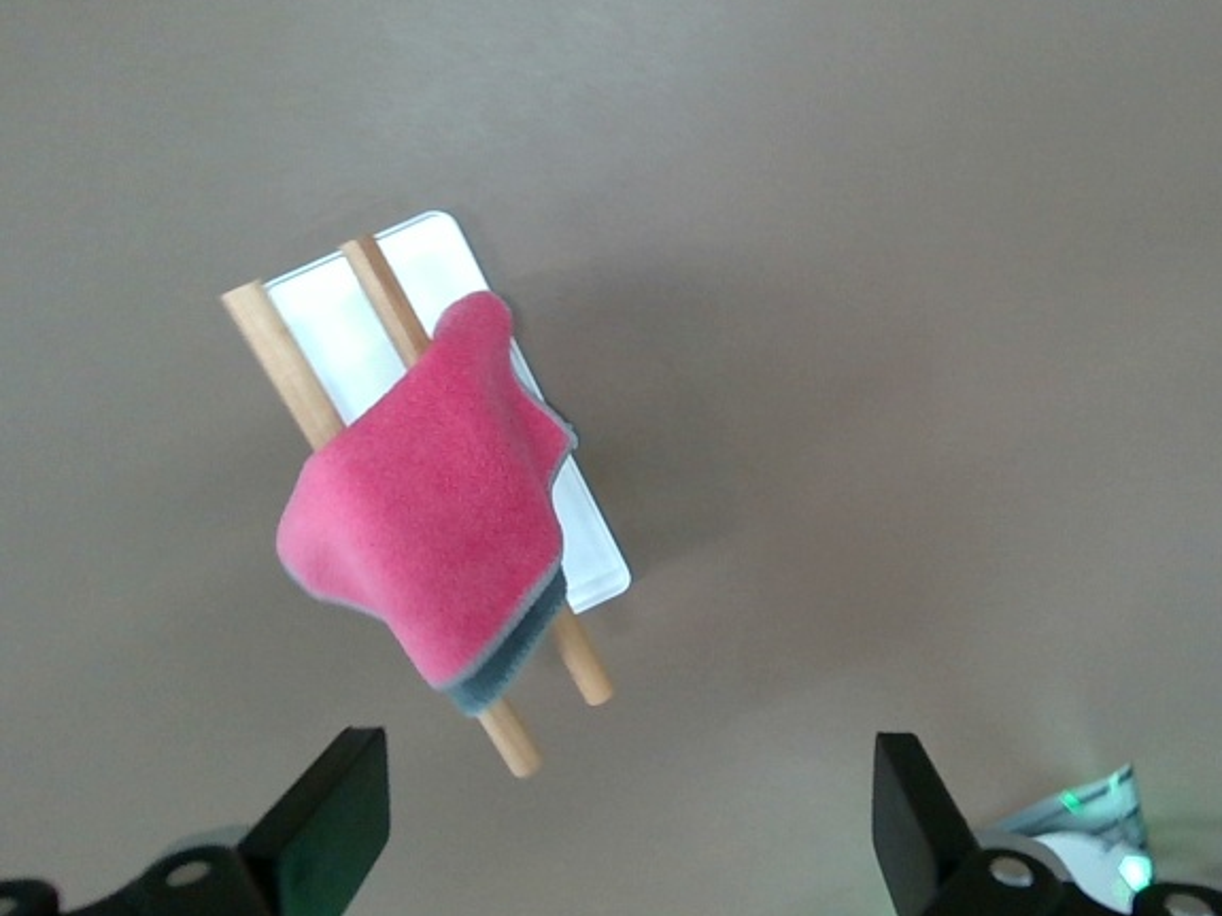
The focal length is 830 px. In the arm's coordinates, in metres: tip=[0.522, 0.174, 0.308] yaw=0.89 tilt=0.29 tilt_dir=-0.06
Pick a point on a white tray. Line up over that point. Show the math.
White tray: at (319, 298)
Spot straight below the gripper: (571, 376)
Gap right in the picture ≈ -0.125 m
Gap up in the picture ≈ 0.049 m
Picture right, in the arm's axes = (cos(yaw), sin(yaw)) = (cos(0.89), sin(0.89)) = (0.629, 0.777)
Picture up, in the arm's axes = (-sin(yaw), cos(yaw)) = (-0.777, 0.629)
Move = gap right × picture right + gap up × picture up = -0.125 × (0.629, 0.777) + 0.049 × (-0.777, 0.629) = (-0.117, -0.066) m
Goal = tip + move = (0.522, 0.174) + (-0.117, -0.066) = (0.405, 0.108) m
Length of the move = √((-0.117)² + (-0.066)²) = 0.134 m
Lined up before moving (within 0.02 m)? 0.134 ≥ 0.02, so no
